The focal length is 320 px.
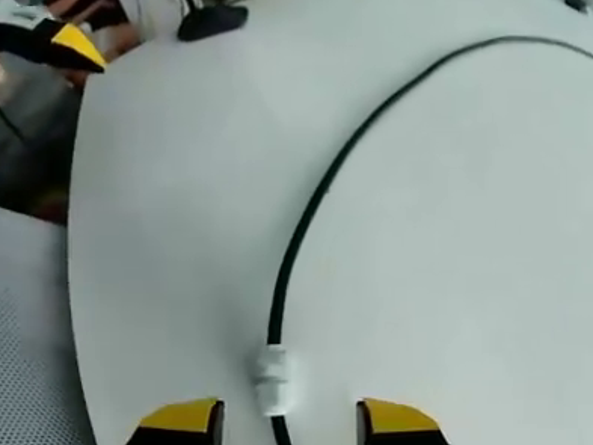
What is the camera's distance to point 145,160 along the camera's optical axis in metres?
0.242

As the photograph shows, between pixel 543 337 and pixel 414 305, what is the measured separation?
0.265ft

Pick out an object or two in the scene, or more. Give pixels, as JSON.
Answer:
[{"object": "small white cable gland", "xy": [270, 380]}]

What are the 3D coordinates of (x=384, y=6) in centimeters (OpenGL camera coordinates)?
(12.1, 29.1, -34.6)

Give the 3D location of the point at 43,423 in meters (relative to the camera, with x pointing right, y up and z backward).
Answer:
(-0.173, -0.135, -0.133)

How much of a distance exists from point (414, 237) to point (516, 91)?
8.01 inches

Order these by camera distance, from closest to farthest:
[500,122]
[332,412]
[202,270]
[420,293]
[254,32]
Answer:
[332,412], [420,293], [202,270], [500,122], [254,32]

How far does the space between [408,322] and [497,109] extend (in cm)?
19.7

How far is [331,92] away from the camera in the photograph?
0.249 m

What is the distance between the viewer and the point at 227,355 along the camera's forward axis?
15.0cm

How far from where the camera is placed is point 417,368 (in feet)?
0.435

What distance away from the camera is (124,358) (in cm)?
15.5

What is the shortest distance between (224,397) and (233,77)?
0.899 feet

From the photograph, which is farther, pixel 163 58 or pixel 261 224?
pixel 163 58

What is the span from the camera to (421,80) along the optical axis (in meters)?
0.245

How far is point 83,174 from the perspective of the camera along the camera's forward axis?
0.831ft

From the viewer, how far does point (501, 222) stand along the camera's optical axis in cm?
16.5

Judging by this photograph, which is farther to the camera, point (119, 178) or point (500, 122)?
point (119, 178)
